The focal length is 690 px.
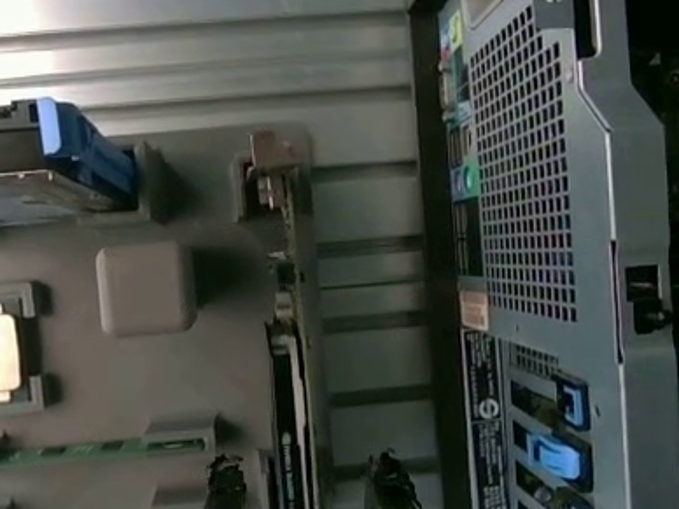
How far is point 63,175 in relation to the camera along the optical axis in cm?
21.2

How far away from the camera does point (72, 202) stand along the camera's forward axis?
27.1 centimetres

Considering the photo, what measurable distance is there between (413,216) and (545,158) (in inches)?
4.99

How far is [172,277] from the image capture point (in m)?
0.21

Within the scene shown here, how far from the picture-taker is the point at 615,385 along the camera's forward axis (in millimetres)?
210

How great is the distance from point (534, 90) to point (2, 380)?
0.27 m

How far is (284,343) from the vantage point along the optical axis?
0.28 metres

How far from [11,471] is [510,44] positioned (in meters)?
0.31

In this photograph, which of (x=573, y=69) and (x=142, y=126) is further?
(x=142, y=126)

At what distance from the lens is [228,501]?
12.9 cm

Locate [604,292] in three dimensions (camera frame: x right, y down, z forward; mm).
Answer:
(79, 12, 213)

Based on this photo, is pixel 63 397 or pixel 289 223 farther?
pixel 63 397

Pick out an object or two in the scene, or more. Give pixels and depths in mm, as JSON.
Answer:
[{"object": "gpu", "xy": [293, 382], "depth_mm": 281}, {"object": "open computer case", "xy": [541, 203], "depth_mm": 254}, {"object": "narrow green memory stick", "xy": [67, 452], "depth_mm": 327}, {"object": "grey holder tray", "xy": [146, 285], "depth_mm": 212}]

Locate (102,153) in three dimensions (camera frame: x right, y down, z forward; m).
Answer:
(-0.088, -0.038, 0.249)

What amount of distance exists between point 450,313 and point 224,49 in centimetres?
18.0

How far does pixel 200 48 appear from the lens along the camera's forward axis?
0.36 metres

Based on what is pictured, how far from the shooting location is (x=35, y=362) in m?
0.34

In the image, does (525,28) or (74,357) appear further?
(74,357)
